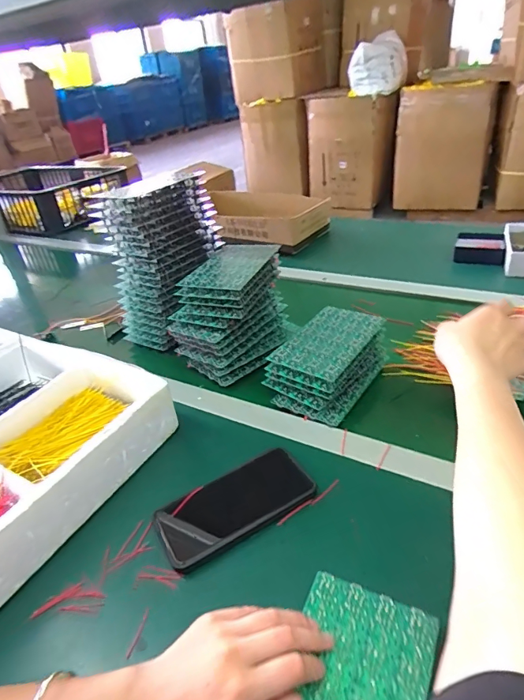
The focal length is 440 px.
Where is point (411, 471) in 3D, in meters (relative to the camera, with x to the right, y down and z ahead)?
(0.169, 0.137, 0.497)

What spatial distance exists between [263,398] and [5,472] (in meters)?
0.327

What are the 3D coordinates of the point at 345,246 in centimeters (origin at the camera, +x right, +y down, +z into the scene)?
(22.0, -27.3, 116.6)

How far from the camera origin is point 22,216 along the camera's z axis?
174.2cm

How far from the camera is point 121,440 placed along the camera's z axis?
1.644ft

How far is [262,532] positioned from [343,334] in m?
0.310

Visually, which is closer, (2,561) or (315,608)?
(315,608)

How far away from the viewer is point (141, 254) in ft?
2.369

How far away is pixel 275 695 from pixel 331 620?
0.272 ft

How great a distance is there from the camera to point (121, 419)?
50.4cm

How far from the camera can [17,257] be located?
1660mm

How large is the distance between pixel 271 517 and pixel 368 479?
0.390ft

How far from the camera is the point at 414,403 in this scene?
592mm

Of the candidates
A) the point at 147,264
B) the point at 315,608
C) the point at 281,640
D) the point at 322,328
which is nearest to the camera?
the point at 281,640

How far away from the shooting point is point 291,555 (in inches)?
17.31

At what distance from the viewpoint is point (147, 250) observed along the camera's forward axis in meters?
0.720

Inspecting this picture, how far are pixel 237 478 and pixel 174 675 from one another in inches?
8.24

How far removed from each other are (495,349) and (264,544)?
29.2 centimetres

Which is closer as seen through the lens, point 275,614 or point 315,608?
point 275,614

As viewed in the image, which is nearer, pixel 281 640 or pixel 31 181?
pixel 281 640

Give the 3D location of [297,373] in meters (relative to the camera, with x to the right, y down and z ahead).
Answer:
(0.047, 0.031, 0.585)

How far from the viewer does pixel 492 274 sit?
36.38 inches

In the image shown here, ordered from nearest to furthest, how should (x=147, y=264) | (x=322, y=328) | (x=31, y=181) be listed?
(x=322, y=328) → (x=147, y=264) → (x=31, y=181)
